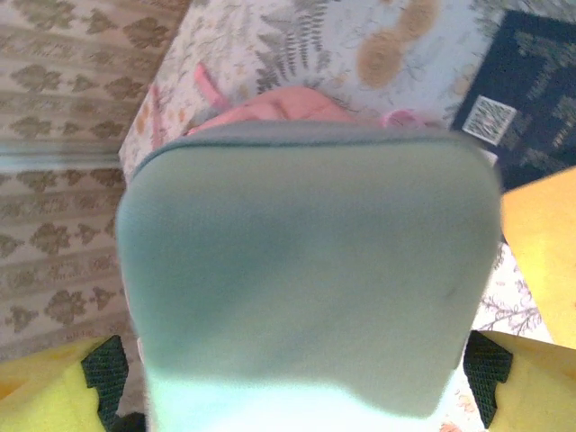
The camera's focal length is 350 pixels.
> Tell me the distance from the viewpoint to point (306, 94). Use a full sentence.
The z-distance from the camera to point (306, 94) is 325 millimeters.
> Checking: how far is point (71, 286) from my camera right now? Use a full sentence.
From the viewpoint of this photo, point (71, 286) is 695 millimeters away.
> In this image, is point (300, 49) over 200 millimeters away from the camera? (Y/N)
Y
